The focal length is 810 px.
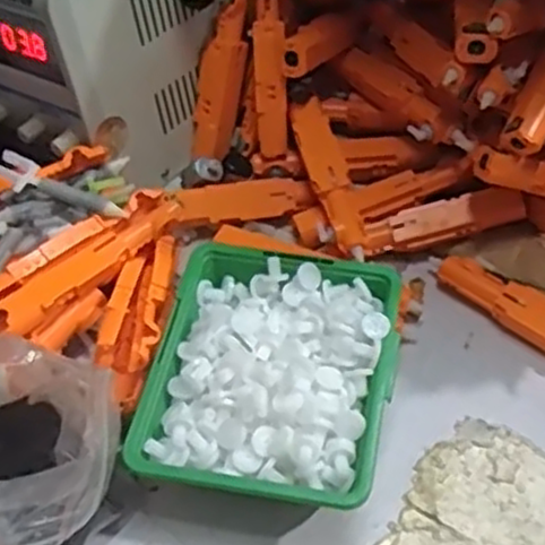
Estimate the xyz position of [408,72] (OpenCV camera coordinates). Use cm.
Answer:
(8.6, -12.6, 50.0)

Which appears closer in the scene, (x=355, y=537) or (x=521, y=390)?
(x=355, y=537)

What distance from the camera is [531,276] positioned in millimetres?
457

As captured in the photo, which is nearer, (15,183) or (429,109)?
(15,183)

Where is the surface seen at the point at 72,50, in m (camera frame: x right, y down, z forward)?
(-0.104, -0.116, 0.427)

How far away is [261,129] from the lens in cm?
50.1

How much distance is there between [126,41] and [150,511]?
249 millimetres

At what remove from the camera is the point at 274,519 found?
15.26 inches

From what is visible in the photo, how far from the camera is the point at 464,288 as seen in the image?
18.02 inches

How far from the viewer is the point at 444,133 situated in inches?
18.44

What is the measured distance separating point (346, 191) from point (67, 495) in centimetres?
23.2

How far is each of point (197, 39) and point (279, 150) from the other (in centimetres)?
8.4

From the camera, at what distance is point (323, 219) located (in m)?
0.479

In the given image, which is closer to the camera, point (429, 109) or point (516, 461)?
point (516, 461)

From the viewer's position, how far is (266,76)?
0.489 m

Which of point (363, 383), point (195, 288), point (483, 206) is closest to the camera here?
point (363, 383)

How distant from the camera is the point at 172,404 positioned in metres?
0.386

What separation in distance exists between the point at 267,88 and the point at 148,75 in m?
0.071

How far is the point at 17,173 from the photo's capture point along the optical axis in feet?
1.439

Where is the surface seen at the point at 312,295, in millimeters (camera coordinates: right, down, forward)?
(20, 11, 403)

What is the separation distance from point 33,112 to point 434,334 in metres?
0.264

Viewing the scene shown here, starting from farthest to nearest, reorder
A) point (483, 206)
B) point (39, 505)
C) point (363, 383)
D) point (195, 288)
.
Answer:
point (483, 206), point (195, 288), point (363, 383), point (39, 505)

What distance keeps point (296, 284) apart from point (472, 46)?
0.158m
